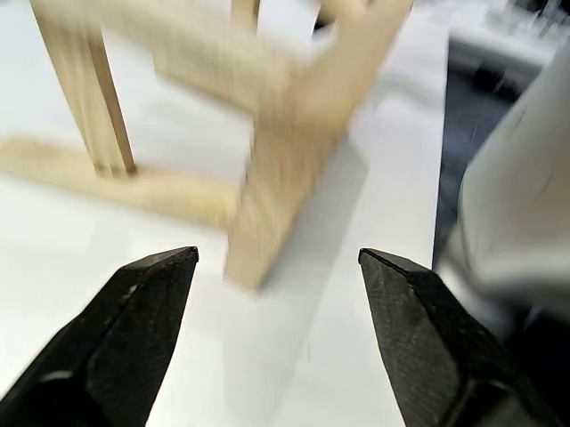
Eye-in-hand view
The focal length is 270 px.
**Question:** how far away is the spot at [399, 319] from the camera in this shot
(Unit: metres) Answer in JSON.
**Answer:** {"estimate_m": 0.072}

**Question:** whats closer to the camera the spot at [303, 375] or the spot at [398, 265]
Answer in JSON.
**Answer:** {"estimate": "spot at [398, 265]"}

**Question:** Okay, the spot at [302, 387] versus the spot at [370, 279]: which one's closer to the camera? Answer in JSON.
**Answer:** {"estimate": "spot at [370, 279]"}

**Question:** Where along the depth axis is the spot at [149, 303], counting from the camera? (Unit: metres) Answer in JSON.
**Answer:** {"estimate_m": 0.068}

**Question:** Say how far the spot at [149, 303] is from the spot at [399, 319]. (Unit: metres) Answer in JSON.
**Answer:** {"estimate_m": 0.065}

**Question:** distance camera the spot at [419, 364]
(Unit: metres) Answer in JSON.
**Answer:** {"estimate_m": 0.062}

